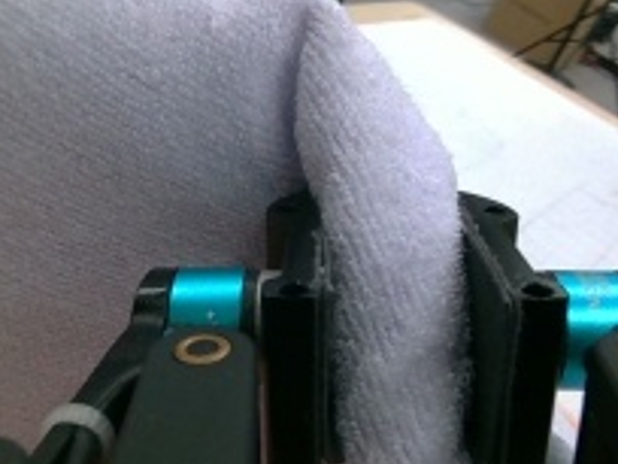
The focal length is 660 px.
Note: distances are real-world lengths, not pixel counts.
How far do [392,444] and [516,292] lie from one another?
0.080 ft

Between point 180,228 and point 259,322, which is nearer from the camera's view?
point 259,322

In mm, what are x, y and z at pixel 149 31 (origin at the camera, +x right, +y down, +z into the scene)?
(-23, -29, 96)

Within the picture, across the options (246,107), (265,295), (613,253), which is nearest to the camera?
(265,295)

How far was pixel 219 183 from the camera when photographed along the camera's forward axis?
10.1 cm

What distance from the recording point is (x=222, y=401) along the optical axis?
0.063 meters

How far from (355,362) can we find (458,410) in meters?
0.015

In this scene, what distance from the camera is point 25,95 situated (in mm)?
97

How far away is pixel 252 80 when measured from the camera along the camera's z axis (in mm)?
96

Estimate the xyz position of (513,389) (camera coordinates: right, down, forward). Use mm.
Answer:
(24, 19, 78)

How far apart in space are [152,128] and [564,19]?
3.158m

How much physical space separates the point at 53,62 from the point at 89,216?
0.078 ft

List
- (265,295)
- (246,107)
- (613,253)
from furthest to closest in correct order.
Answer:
(613,253), (246,107), (265,295)

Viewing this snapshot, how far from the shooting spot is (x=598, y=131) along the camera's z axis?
24.81 inches

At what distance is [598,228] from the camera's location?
1.525 ft

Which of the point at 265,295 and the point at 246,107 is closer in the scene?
the point at 265,295

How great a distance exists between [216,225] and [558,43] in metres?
3.122

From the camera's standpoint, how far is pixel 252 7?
3.74 inches

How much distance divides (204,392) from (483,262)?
0.041m

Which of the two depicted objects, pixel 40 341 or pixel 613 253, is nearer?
pixel 40 341

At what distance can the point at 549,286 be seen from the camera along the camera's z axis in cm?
7.8

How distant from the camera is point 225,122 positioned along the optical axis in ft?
0.321

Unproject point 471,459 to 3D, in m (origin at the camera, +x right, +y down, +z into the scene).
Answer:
(0.021, 0.029, 0.085)
